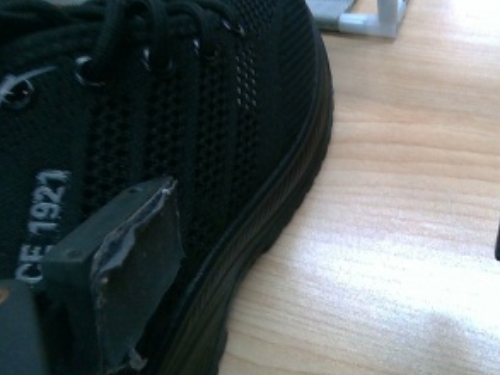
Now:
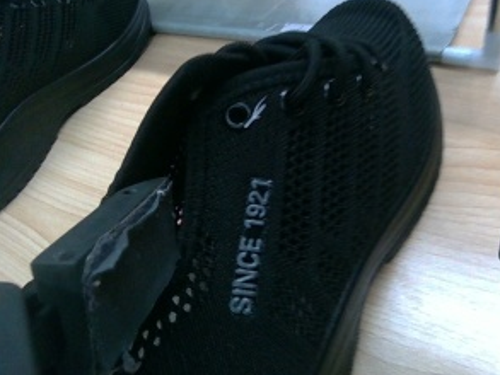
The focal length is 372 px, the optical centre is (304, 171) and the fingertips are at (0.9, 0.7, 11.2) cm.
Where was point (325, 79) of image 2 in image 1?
[143, 44]
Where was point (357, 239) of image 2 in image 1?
[197, 233]
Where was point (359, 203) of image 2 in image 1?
[199, 191]
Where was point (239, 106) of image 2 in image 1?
[19, 80]
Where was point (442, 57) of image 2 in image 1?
[339, 24]
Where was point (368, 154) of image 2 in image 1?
[213, 134]
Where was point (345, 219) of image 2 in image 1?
[178, 211]
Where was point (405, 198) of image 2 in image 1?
[275, 181]
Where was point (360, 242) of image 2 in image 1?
[202, 236]
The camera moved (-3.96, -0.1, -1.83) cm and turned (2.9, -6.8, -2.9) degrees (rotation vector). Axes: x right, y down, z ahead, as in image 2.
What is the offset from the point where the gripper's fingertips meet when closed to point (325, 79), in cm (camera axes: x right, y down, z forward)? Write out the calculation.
Match in image 1: (143, 44)
Lens distortion: small
Corrected for the turn = (143, 44) rotated by (-2.9, 6.8, 2.9) degrees = (201, 63)
Disparity in x = 201 − 325 = -124 px
Pixels from centre = 201 − 304 = -103 px
Depth = (focal length × move right − pixels from centre × move ahead) ÷ disparity = (372 × (-3.96) − (-103) × (-1.83)) ÷ (-124) = (-1473.12 − 188.49) ÷ (-124) = -1661.61 ÷ (-124) = 13.4 cm
Right of the camera = (x − centre x) × depth ÷ focal length = (325 − 304) × 13.4 ÷ 372 = 0.8 cm
Down from the camera = (y − centre y) × depth ÷ focal length = (79 − 171) × 13.4 ÷ 372 = -3.3 cm
Offset = (right, down, depth) − fingertips = (0.8, -3.3, 13.4) − (0.9, 0.7, 11.2) = (-0.1, -4.0, 2.2) cm
Between the fingers? no
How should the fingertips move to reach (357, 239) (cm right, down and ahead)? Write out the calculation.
Match in image 1: (197, 233)
Lens distortion: small
Corrected for the turn = (197, 233) rotated by (-2.9, 6.8, 2.9) degrees = (239, 246)
Disparity in x = 239 − 357 = -118 px
Pixels from centre = 239 − 304 = -65 px
Depth = (focal length × move right − pixels from centre × move ahead) ÷ disparity = (372 × (-3.96) − (-65) × (-1.83)) ÷ (-118) = (-1473.12 − 118.95) ÷ (-118) = -1592.07 ÷ (-118) = 13.5 cm
Right of the camera = (x − centre x) × depth ÷ focal length = (357 − 304) × 13.5 ÷ 372 = 1.9 cm
Down from the camera = (y − centre y) × depth ÷ focal length = (239 − 171) × 13.5 ÷ 372 = 2.5 cm
Offset = (right, down, depth) − fingertips = (1.9, 2.5, 13.5) − (0.9, 0.7, 11.2) = (1.0, 1.8, 2.3) cm
Between the fingers? no
